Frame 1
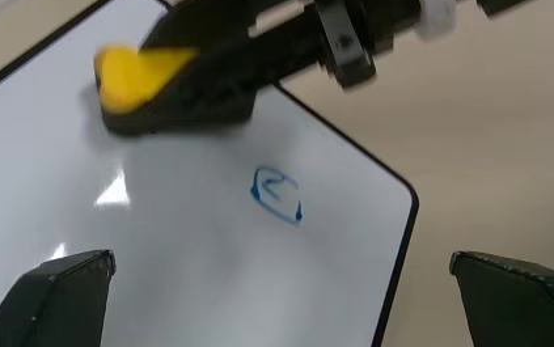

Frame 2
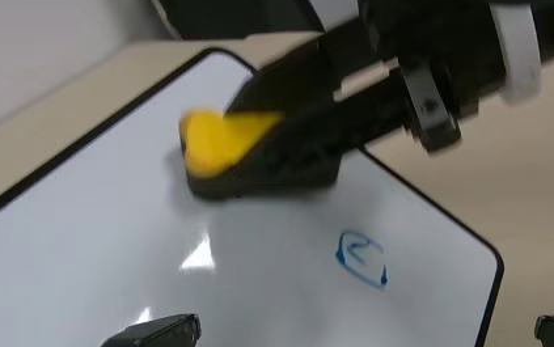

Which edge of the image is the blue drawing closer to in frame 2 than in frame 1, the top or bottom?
bottom
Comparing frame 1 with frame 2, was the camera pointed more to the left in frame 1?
no
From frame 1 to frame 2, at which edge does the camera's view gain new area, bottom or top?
top
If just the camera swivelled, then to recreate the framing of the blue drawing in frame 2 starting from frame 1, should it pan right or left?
left
